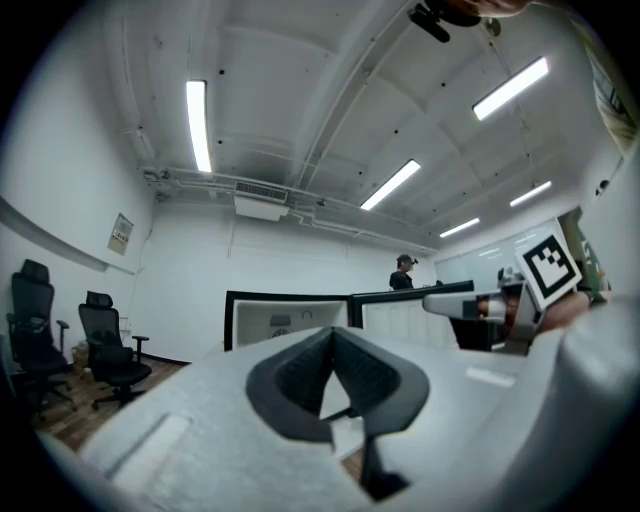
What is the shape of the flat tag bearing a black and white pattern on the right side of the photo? Square
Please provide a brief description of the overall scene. The photo is a wide, fisheye view of a bright indoor room with white walls and a white ceiling fitted with lights. A dark gripper is prominent in the foreground, with black-framed white panels beyond it. Seating stands on a wood-toned floor to the left, and a person in dark clothing is visible in the background.
Estimate how far from the lens the spot at (289,321) is. Use feet. About 2.0 feet.
What distance is the surface at (275,165) from the camera at? Use feet. About 7.4 feet.
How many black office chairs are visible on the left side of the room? Two chairs
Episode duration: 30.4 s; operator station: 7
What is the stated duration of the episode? The stated duration of the episode is 30.4 s.
